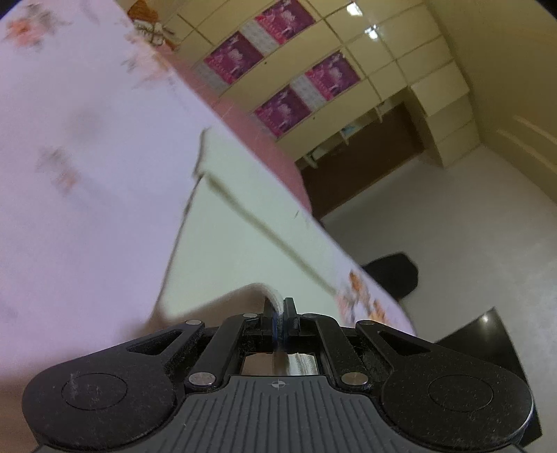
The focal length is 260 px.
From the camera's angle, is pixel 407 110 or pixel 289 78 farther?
pixel 407 110

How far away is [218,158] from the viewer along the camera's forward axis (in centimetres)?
36.1

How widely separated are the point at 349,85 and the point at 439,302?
2557 millimetres

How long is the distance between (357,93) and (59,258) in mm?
3066

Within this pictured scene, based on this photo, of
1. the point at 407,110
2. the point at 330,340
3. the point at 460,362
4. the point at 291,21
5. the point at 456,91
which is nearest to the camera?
the point at 460,362

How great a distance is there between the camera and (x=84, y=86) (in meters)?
0.174

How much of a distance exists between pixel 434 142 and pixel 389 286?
6.792ft

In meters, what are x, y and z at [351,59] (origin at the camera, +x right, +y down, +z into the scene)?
(0.765, -1.930, 2.211)

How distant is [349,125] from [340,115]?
1.945ft

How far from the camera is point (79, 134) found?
15.5cm

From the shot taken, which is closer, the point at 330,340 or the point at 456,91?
the point at 330,340

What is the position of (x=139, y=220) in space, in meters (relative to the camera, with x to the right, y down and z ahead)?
(-0.108, -0.014, 0.178)

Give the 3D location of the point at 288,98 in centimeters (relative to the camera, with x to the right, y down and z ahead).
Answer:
(8.6, -151.1, 249.4)

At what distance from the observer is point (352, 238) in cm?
370.0

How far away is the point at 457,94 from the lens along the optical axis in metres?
2.354

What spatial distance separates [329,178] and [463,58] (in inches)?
104.37

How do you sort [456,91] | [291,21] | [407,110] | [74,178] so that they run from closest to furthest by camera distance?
[74,178]
[291,21]
[456,91]
[407,110]

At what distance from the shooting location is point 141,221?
7.08 inches

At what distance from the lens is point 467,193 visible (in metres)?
2.691

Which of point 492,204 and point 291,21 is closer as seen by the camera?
point 291,21

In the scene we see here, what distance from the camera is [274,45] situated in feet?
6.835

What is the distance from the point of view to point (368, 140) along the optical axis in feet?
11.146

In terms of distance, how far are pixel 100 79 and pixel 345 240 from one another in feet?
12.286
